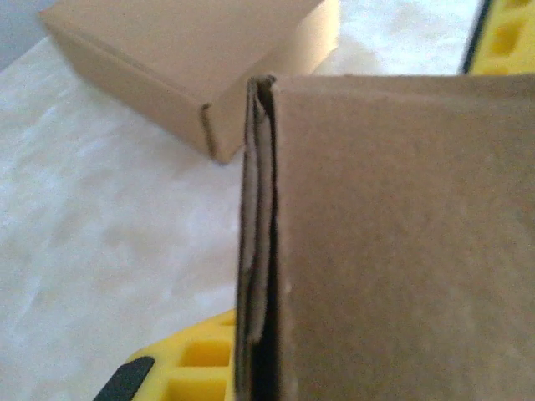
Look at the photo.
Relative to my gripper, is the brown cardboard box seen at 179,60 on the left or the right? -> left
How far is the brown cardboard box seen at 179,60 beyond where the jaws currently end, along the gripper axis? -> 14.4 cm
by how far is the brown cardboard box seen at 179,60 above or below the gripper axis in the wrist cam image -> up: 6.3 cm
